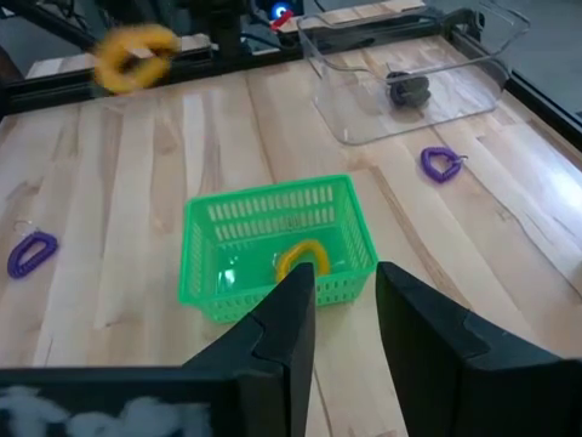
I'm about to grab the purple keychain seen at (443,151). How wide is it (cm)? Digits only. 4.7
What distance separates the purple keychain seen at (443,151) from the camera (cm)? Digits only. 46.2
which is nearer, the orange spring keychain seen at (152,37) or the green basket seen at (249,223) orange spring keychain
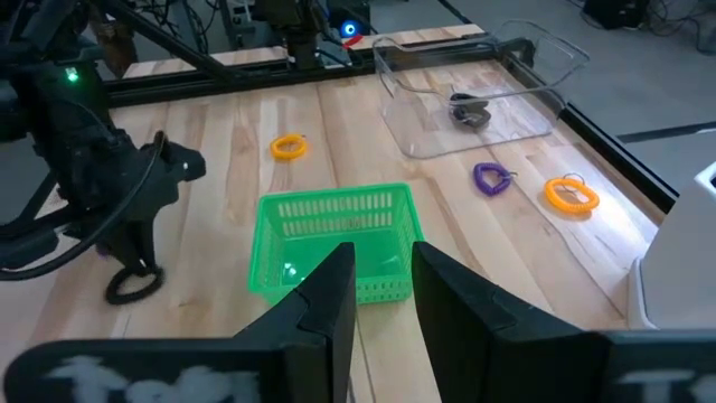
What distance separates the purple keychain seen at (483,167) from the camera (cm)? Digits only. 46.6
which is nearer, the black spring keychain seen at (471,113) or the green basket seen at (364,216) green basket
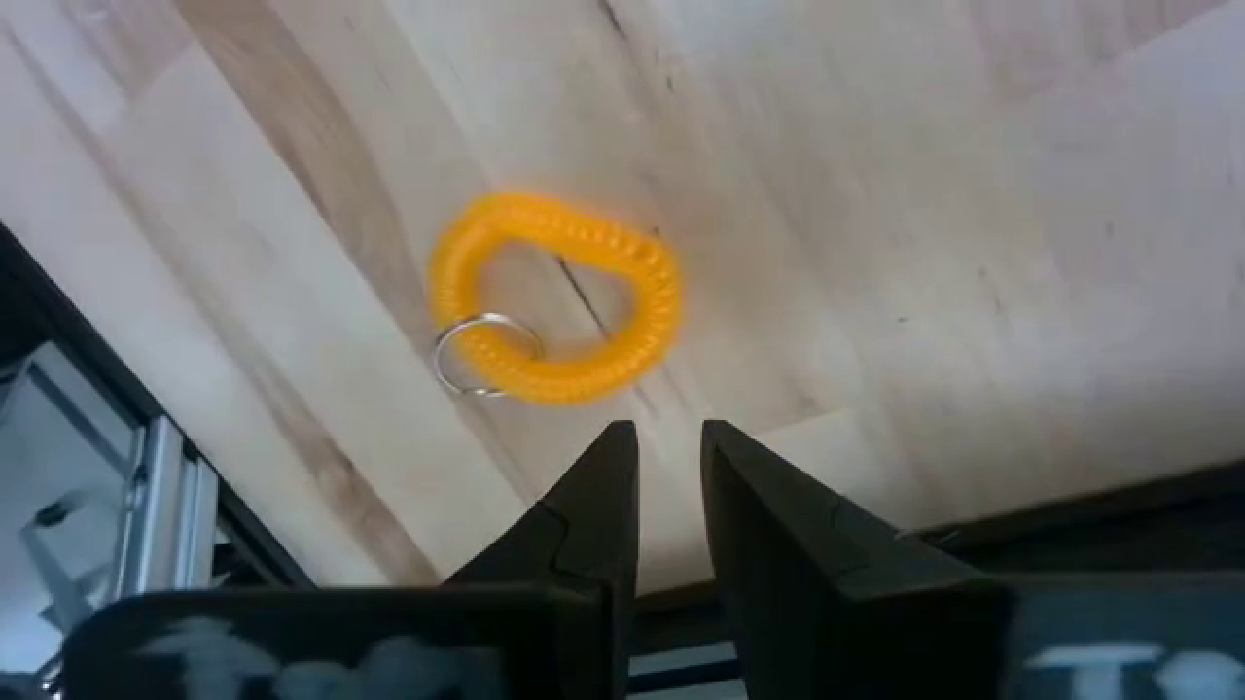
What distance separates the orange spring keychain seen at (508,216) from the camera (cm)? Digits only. 13.6
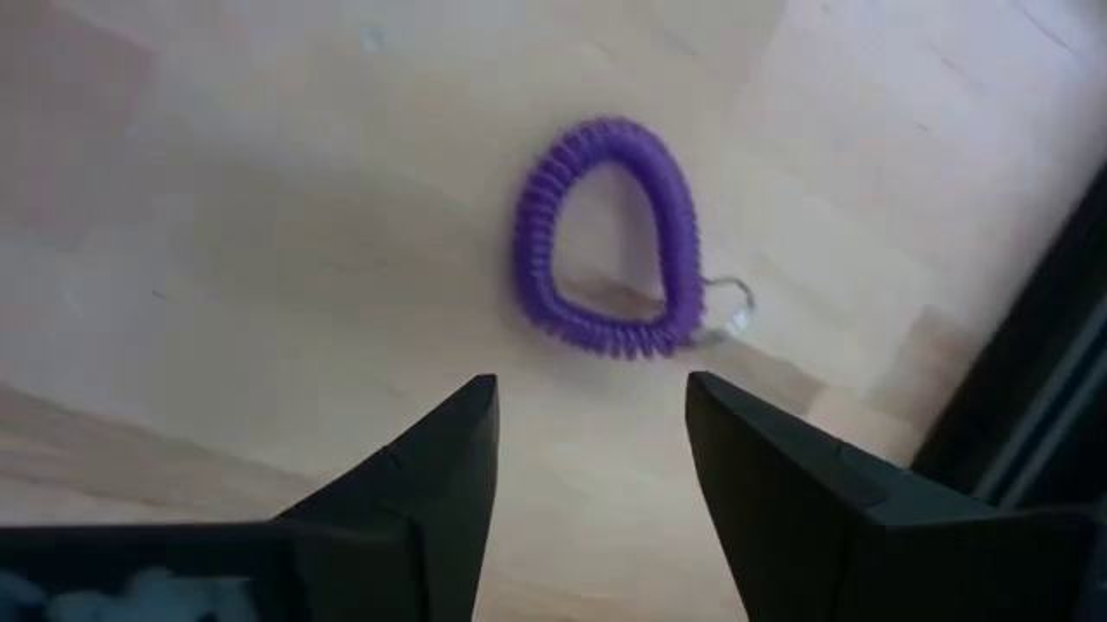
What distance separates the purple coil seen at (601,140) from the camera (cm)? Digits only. 13.0
